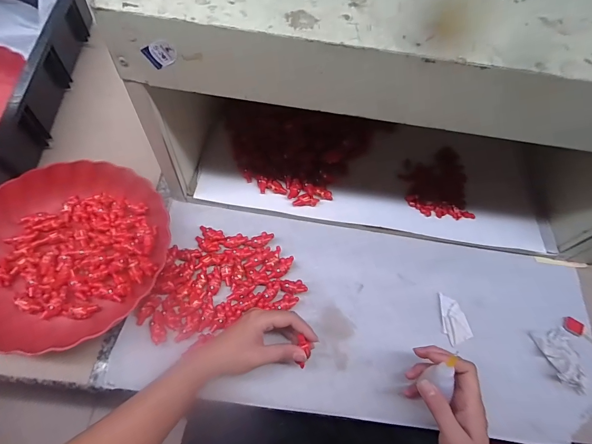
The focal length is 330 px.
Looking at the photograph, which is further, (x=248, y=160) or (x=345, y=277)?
(x=248, y=160)

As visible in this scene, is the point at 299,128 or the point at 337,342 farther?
the point at 299,128

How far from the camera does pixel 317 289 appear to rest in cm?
44.8

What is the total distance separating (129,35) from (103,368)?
348 mm

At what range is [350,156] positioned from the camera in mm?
507

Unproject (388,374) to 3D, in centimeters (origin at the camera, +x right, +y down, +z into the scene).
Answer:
(11.1, 18.3, 40.3)

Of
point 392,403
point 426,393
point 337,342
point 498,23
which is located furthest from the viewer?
point 337,342

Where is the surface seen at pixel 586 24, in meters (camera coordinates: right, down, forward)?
(0.244, -0.166, 0.286)

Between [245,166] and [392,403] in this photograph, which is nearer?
[392,403]

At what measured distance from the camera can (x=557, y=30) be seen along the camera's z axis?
28.2 centimetres

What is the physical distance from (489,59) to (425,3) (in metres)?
0.077

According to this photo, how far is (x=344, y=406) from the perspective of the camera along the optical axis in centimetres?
38.2

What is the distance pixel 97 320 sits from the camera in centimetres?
39.9

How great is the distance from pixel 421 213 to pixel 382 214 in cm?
5.7

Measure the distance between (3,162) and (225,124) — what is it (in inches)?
11.70

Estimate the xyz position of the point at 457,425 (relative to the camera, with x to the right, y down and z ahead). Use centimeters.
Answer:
(15.1, 19.1, 31.6)

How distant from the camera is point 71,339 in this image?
0.369 m

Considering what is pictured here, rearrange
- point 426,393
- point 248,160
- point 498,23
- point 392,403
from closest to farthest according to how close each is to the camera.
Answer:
point 498,23
point 426,393
point 392,403
point 248,160

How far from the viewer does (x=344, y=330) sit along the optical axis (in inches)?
16.86

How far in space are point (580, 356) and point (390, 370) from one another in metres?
0.243

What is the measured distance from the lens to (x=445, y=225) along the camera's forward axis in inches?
19.36

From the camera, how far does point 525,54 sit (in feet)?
0.865

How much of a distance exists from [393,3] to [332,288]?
322 mm
